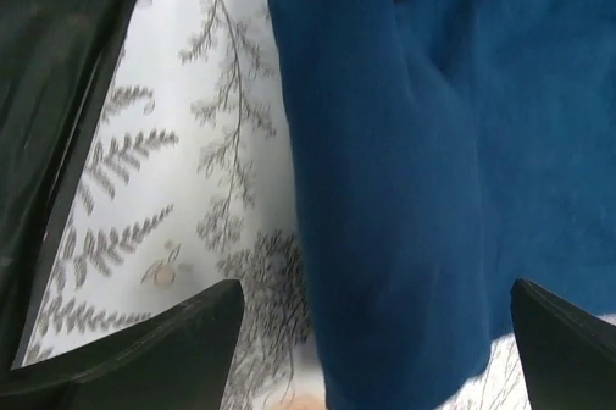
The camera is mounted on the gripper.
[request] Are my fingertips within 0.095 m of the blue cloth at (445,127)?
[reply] yes
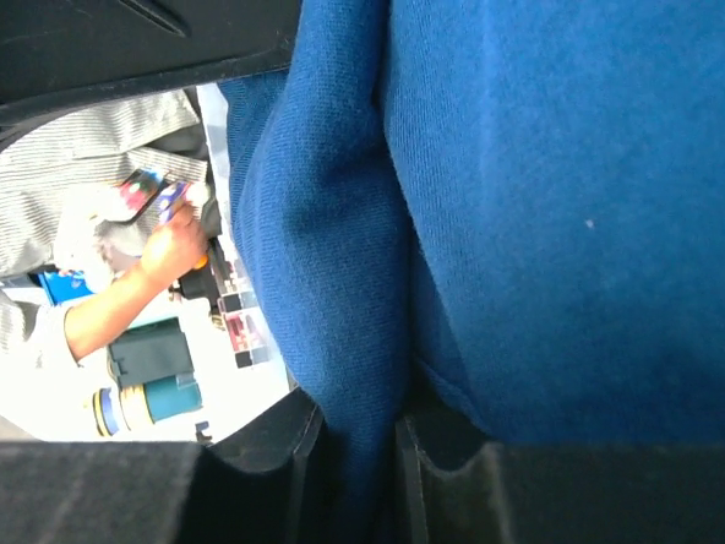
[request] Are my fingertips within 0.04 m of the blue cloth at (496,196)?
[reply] no
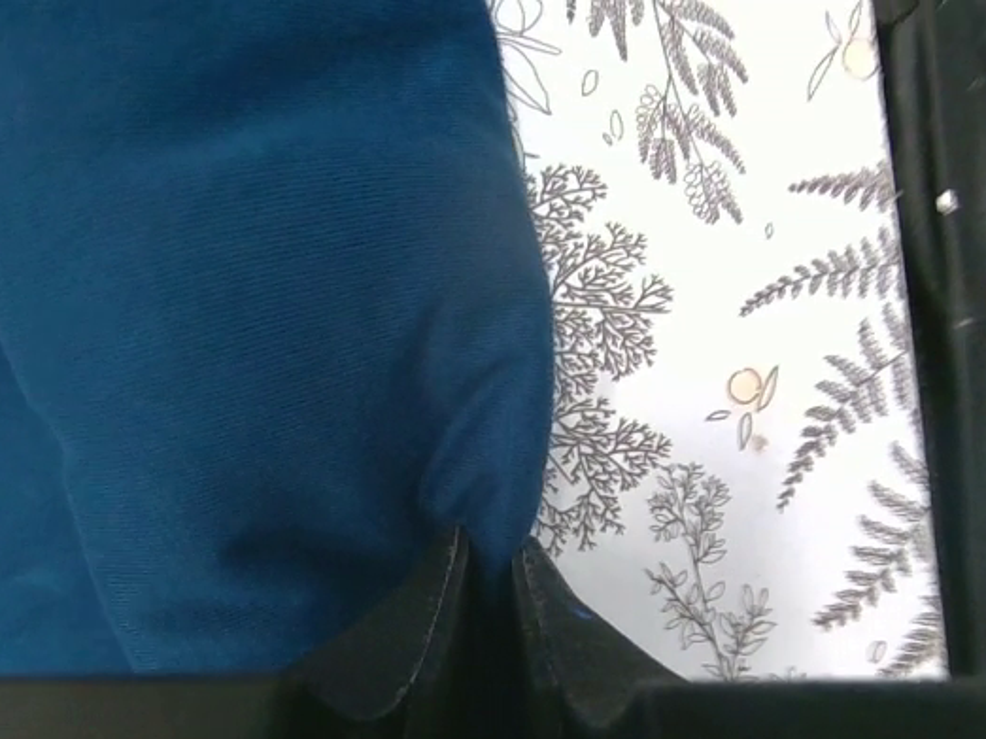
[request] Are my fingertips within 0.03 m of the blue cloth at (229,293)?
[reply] no
